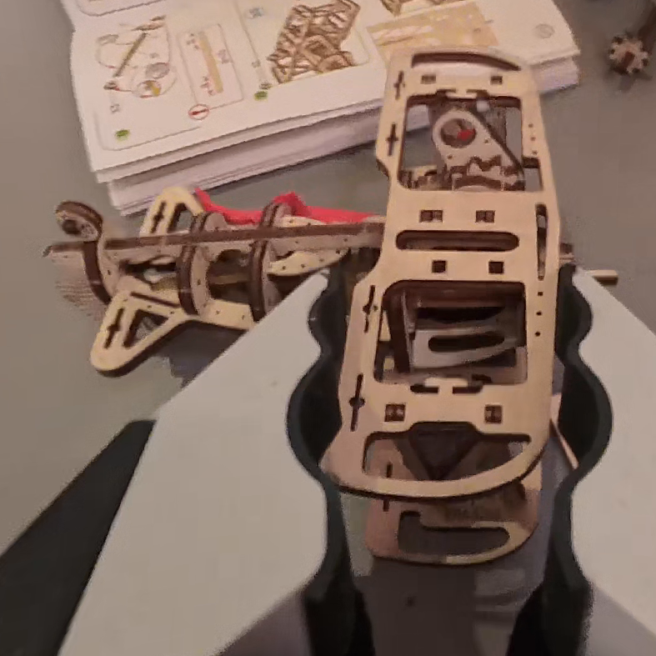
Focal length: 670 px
**Question:** Which is closer: the wooden model plane at (455, 291), the spot at (240, 144)?
**Answer:** the wooden model plane at (455, 291)

**Question:** Is the spot at (76, 460) further away from the camera than the spot at (428, 192)?
**Answer:** yes

**Question:** Let me check the distance from the wooden model plane at (455, 291) to the spot at (243, 90).
**Answer:** 4.8in

**Question:** From where this photo was taken, how far away is the spot at (386, 164)?
**Answer:** 6.2in

**Question:** What's the distance from my viewpoint to the spot at (69, 589)?
**Answer:** 3.0in

**Question:** is the camera less than 20in away from the spot at (7, 413)
**Answer:** yes

